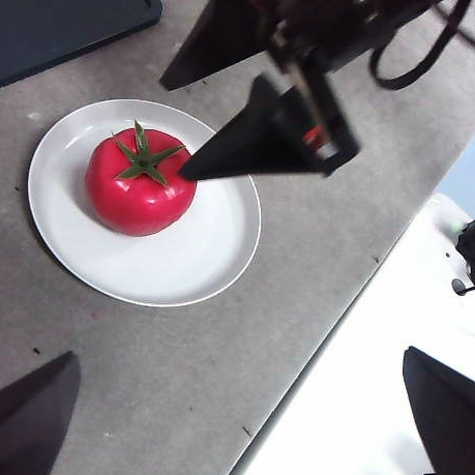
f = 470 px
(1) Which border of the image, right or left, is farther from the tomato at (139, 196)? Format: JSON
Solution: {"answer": "right"}
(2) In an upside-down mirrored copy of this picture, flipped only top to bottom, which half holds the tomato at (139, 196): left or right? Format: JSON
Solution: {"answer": "left"}
